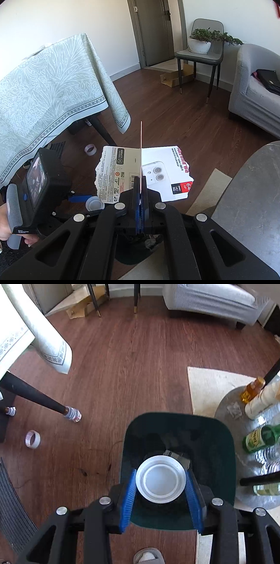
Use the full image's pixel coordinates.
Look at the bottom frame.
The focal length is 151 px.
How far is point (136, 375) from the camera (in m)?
0.665
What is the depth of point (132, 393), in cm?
63.3
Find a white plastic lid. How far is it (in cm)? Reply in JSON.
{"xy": [161, 479], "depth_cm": 12.3}
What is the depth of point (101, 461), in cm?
53.8
